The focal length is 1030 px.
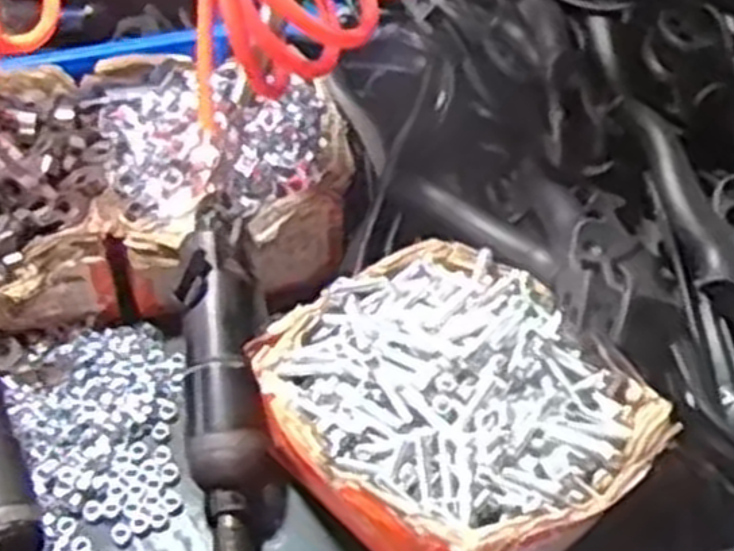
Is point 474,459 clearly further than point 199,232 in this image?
No

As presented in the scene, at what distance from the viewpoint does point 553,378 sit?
498mm

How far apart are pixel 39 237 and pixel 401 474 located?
241mm

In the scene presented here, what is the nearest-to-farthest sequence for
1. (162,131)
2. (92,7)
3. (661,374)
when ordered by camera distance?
1. (661,374)
2. (162,131)
3. (92,7)

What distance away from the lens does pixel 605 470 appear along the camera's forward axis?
1.544 feet

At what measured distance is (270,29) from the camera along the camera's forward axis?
1.713ft

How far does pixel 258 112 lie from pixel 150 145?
6.7cm

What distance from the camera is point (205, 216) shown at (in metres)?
0.55

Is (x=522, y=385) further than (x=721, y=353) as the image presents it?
No

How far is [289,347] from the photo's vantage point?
0.51 meters

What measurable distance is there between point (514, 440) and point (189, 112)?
0.921 ft

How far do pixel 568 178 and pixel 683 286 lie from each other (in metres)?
0.09

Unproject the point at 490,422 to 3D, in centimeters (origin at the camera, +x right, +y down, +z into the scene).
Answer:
(5.6, 6.8, 47.6)

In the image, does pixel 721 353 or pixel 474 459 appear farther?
pixel 721 353

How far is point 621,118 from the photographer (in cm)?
57.2

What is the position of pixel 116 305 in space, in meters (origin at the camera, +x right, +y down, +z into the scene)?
(-0.149, 0.018, 0.602)

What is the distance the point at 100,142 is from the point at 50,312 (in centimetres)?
10.4

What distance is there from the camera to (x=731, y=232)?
1.804ft

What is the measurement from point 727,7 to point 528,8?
0.364ft

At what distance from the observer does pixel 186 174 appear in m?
0.59

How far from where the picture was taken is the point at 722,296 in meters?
0.54

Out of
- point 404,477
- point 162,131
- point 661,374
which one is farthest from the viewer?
point 162,131

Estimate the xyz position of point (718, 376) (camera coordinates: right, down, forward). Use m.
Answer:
(0.182, 0.053, 0.546)
